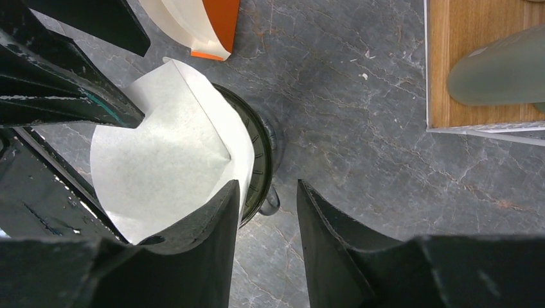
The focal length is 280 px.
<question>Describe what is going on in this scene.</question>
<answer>A robot's black gripper fingers reach in from the bottom over a streaked grey surface, and more black machine parts come in from the upper left. A piece of white paper that looks like a coffee filter sits in a clear, rounded container. An orange and white item is at the top, and a cloudy cylindrical object lies over a wooden surface with a pale edge at the right.</answer>
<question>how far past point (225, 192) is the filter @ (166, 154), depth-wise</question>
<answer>Estimated 3.8 centimetres.</answer>
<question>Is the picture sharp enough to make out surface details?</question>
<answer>Yes, it is reasonably sharp and evenly lit, and the fine streaks on the grey surface can be seen.</answer>
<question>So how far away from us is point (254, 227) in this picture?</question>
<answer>I'd estimate 36.2 centimetres.</answer>
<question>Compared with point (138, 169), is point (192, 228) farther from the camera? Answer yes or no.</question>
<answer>No.</answer>
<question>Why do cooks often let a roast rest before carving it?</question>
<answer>Resting helps the meat hold on to more of its juices when it is cut.</answer>
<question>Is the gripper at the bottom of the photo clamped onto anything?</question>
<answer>No, its two fingers are apart with nothing clearly clamped between them, though the left one overlaps the edge of the white paper in view.</answer>
